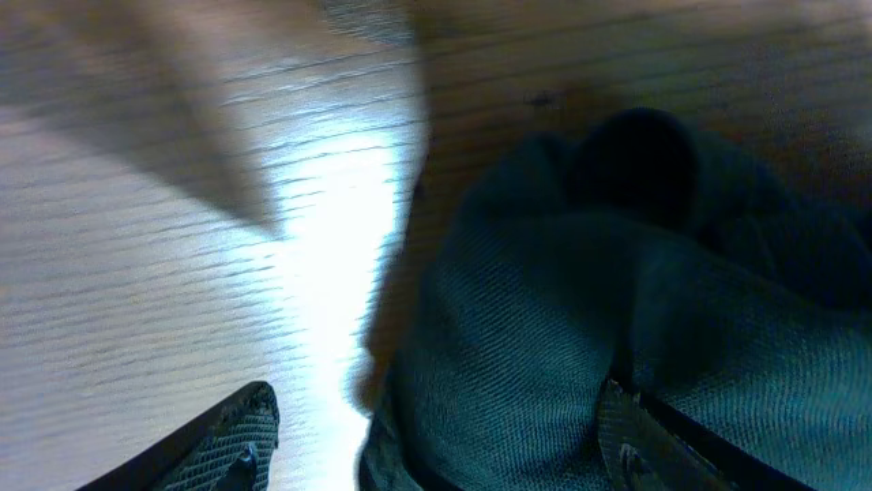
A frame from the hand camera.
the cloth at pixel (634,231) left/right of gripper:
right
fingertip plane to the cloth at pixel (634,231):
1.4 cm
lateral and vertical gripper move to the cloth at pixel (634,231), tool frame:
right 4.2 cm, up 3.4 cm
